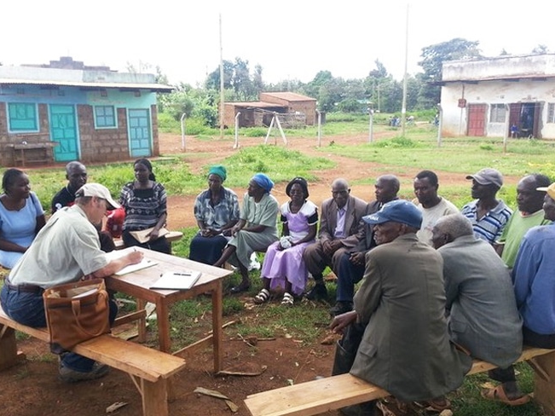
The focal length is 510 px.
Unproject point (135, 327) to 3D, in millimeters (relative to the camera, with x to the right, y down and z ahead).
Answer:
(-1386, 1165, 4977)

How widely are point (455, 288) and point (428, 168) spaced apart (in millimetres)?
13319

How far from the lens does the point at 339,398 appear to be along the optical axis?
287cm

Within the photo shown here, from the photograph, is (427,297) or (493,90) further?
(493,90)

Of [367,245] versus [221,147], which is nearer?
[367,245]

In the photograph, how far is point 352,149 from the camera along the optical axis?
2189 centimetres

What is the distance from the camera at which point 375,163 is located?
1724 cm

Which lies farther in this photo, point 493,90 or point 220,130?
point 220,130

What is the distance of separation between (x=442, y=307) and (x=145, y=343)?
2.81 m

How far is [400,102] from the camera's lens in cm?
4798

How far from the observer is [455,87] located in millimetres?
29272

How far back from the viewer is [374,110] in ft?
157

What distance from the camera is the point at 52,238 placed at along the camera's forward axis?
3502 mm

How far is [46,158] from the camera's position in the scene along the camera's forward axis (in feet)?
58.5

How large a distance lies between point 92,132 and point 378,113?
32.3 metres

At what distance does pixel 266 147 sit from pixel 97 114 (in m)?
6.45

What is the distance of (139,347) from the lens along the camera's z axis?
338 centimetres

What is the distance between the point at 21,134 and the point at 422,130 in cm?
2421

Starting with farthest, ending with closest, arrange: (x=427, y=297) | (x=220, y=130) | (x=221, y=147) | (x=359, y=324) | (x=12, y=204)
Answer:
1. (x=220, y=130)
2. (x=221, y=147)
3. (x=12, y=204)
4. (x=359, y=324)
5. (x=427, y=297)

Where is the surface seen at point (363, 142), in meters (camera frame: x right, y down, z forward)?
(4.33, -3.28, 25.89)

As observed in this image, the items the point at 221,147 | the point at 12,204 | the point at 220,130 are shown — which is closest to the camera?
the point at 12,204

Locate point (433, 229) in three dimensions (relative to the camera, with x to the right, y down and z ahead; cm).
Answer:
(102, 14, 337)

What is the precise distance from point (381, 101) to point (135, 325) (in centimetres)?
4588
